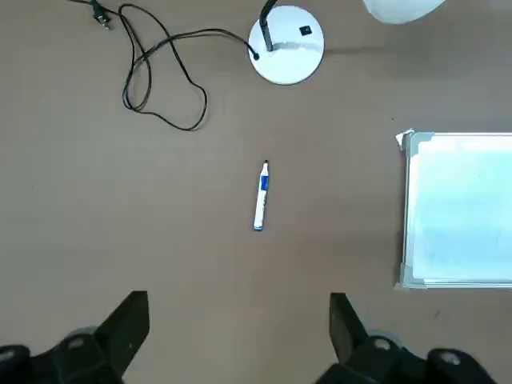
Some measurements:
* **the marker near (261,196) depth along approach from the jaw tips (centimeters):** 44.1
